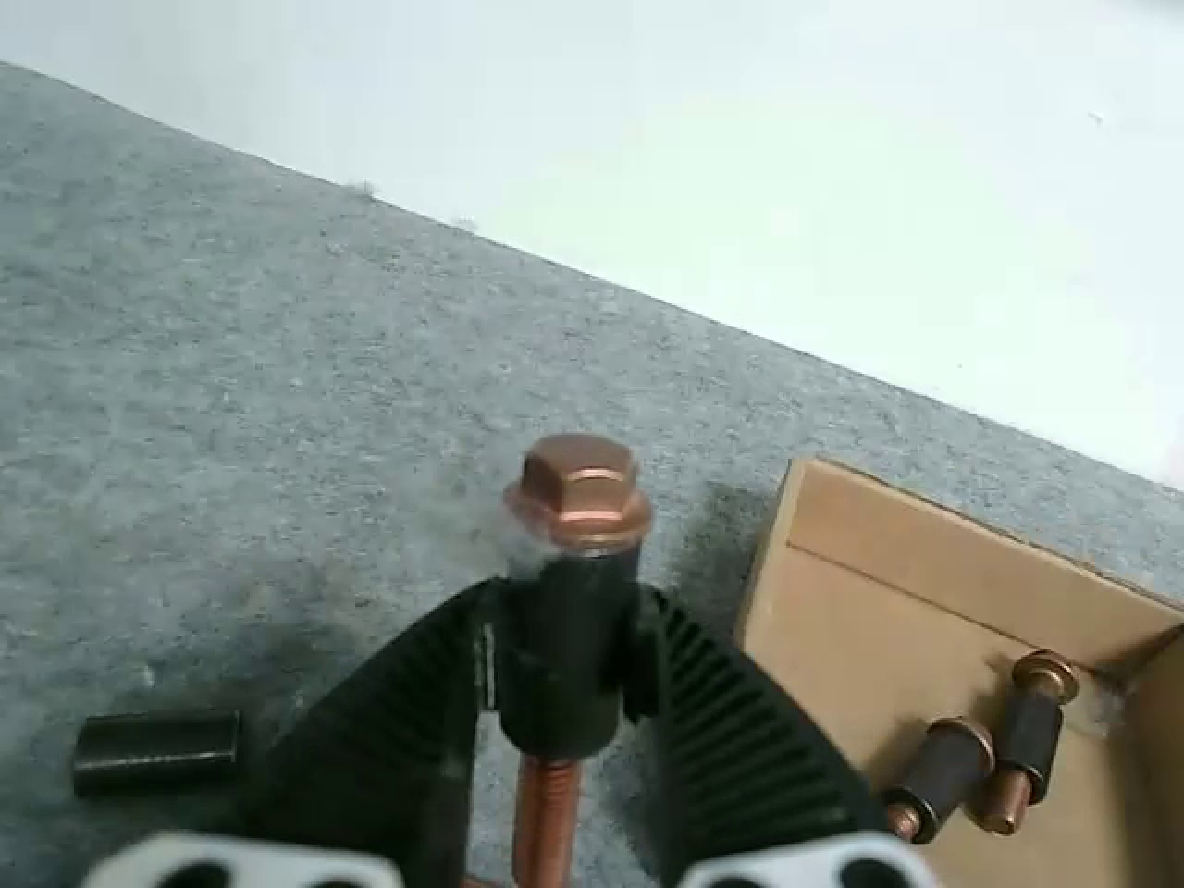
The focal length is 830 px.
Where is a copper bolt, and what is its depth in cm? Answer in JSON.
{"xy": [579, 489], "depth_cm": 11.2}
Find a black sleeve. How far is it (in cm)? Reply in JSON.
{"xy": [572, 648], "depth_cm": 11.8}
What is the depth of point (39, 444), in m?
0.264
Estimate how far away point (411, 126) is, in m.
0.442
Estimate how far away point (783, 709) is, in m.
0.097
